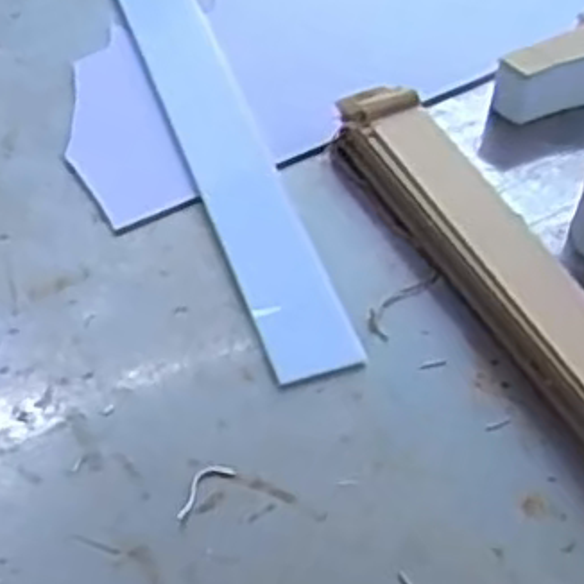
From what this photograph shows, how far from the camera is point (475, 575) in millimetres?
518

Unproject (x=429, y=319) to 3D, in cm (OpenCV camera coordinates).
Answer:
(7.6, 1.5, 61.2)

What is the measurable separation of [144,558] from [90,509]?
38 mm

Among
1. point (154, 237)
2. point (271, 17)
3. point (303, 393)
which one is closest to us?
point (303, 393)

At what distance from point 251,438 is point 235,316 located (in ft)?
0.255

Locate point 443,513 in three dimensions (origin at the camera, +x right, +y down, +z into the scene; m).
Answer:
(0.074, 0.108, 0.538)

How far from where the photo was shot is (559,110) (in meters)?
0.725

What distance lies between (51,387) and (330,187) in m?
0.214

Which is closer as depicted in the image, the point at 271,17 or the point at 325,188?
the point at 325,188

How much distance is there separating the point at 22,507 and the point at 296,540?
13.4 cm

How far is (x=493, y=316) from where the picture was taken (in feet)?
2.000

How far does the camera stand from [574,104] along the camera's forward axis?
0.725 meters

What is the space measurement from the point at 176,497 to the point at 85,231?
0.183m

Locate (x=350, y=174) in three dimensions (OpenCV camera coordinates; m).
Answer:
(0.035, -0.071, 0.674)

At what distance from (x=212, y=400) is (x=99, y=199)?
15.5 cm

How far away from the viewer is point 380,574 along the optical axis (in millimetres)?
517

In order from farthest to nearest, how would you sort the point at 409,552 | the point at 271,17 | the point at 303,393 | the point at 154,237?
the point at 271,17
the point at 154,237
the point at 303,393
the point at 409,552

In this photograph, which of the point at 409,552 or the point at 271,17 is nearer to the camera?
the point at 409,552

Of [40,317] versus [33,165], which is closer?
[40,317]

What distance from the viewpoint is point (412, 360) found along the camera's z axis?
1.949 ft

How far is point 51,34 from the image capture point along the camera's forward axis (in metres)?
0.754

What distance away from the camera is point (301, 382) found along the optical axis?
585mm

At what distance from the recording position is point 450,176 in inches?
26.08
